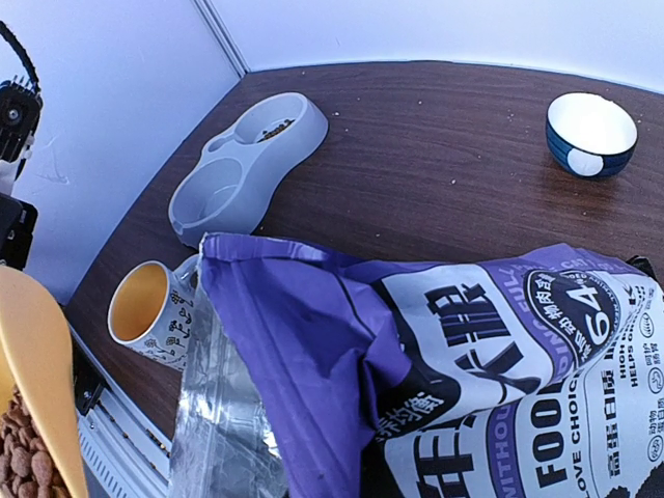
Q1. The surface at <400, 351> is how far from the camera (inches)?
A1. 3.4

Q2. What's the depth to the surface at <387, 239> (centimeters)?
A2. 38.7

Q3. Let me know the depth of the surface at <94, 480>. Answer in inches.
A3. 12.4

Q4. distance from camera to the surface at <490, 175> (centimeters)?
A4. 38.7

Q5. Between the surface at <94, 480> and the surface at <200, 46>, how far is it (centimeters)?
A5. 90.4

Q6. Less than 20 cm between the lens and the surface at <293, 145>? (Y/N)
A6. N

